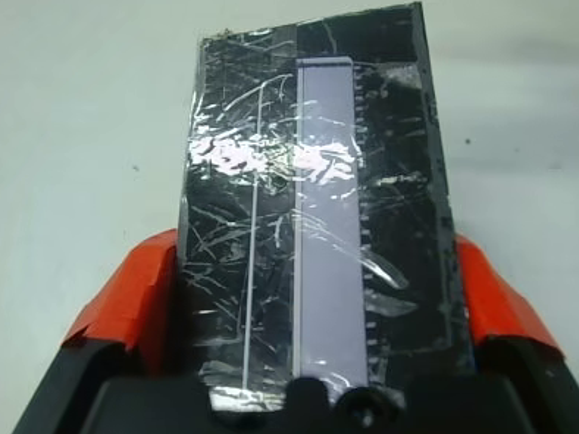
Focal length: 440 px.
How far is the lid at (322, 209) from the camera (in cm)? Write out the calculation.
Real span ≈ 6.6 cm
Opposite edges: (180, 231), (446, 191)
Apparent span = sqrt((446 - 180)^2 + (231 - 191)^2) = 269 px
Depth = focal length * real span / apparent span = 440 * 6.6 / 269 = 10.8 cm
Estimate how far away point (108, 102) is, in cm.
20.1
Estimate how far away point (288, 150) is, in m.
0.116
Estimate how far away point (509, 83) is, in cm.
20.7
